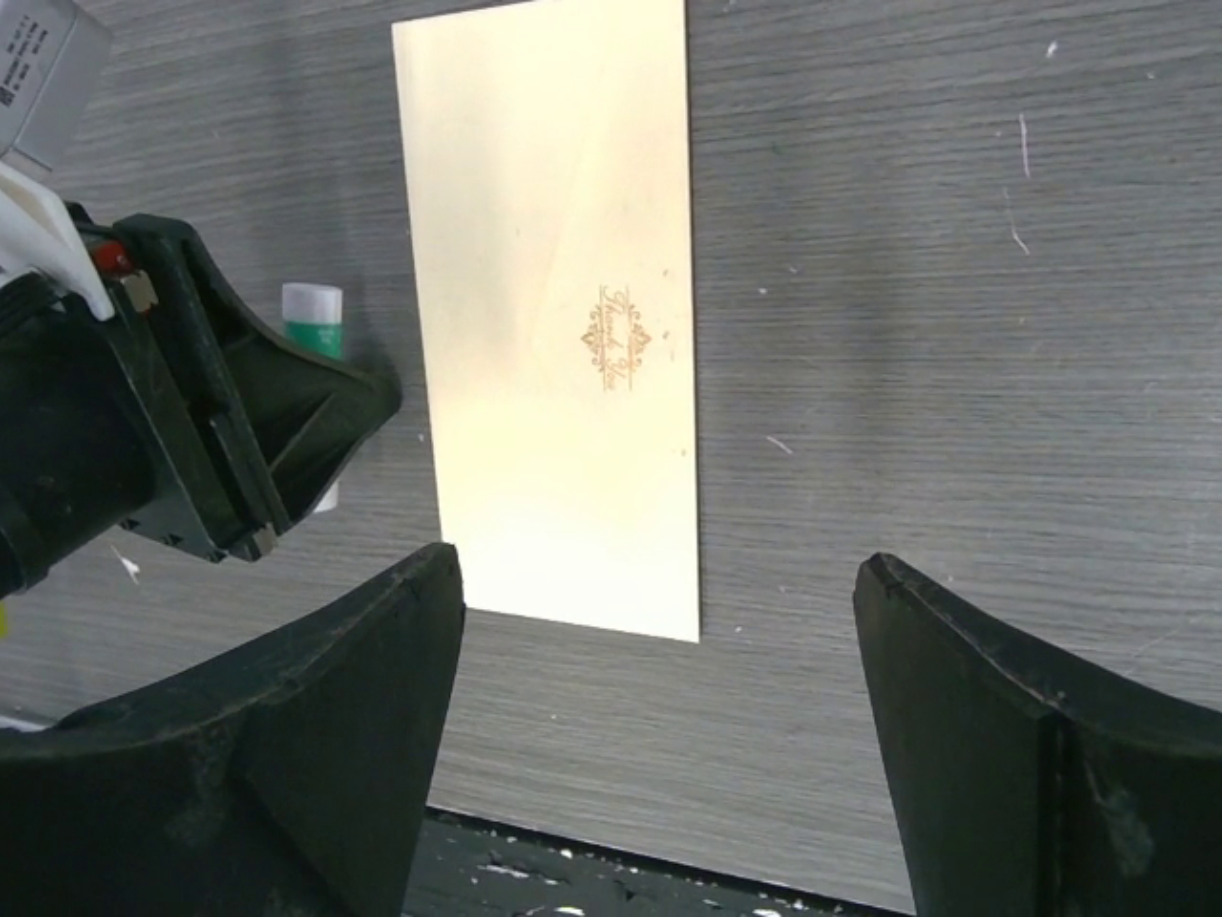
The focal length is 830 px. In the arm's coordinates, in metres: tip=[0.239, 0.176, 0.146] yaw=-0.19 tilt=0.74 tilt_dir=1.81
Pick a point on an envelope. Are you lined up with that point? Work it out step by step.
Envelope: pixel (539, 85)
Where the gripper would land if lowered vertically: (810, 442)
Gap right in the picture ≈ -0.093 m
Gap up in the picture ≈ 0.117 m
Picture right, in the arm's axes = (cos(yaw), sin(yaw)) = (cos(-0.19), sin(-0.19)) = (0.982, -0.189)
Picture up, in the arm's axes = (-sin(yaw), cos(yaw)) = (0.189, 0.982)
Move = gap right * picture right + gap up * picture up = -0.093 * (0.982, -0.189) + 0.117 * (0.189, 0.982) = (-0.069, 0.132) m
New position = tip + move = (0.239, 0.176) + (-0.069, 0.132) = (0.170, 0.308) m
Length of the move = sqrt((-0.069)^2 + 0.132^2) = 0.149 m
Lined up (within 0.02 m)? 0.149 >= 0.02, so no
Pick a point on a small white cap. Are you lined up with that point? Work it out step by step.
Small white cap: pixel (310, 300)
Where the gripper would land if lowered vertically: (810, 442)
Gap right in the picture ≈ -0.168 m
Gap up in the picture ≈ 0.046 m
Picture right, in the arm's axes = (cos(yaw), sin(yaw)) = (cos(-0.19), sin(-0.19)) = (0.982, -0.189)
Picture up, in the arm's axes = (-sin(yaw), cos(yaw)) = (0.189, 0.982)
Move = gap right * picture right + gap up * picture up = -0.168 * (0.982, -0.189) + 0.046 * (0.189, 0.982) = (-0.156, 0.077) m
New position = tip + move = (0.239, 0.176) + (-0.156, 0.077) = (0.083, 0.253) m
Length of the move = sqrt((-0.156)^2 + 0.077^2) = 0.174 m
Lined up (within 0.02 m)? 0.174 >= 0.02, so no
